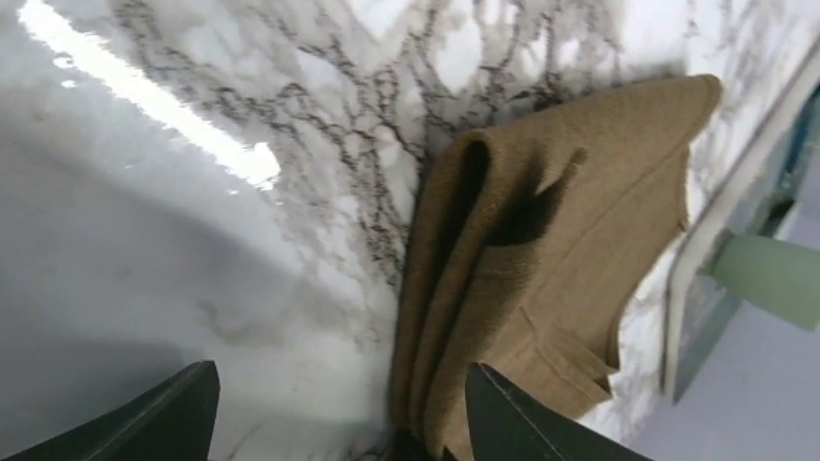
The left/right gap between the gripper fingers and the brown napkin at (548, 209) measures 6 cm right.
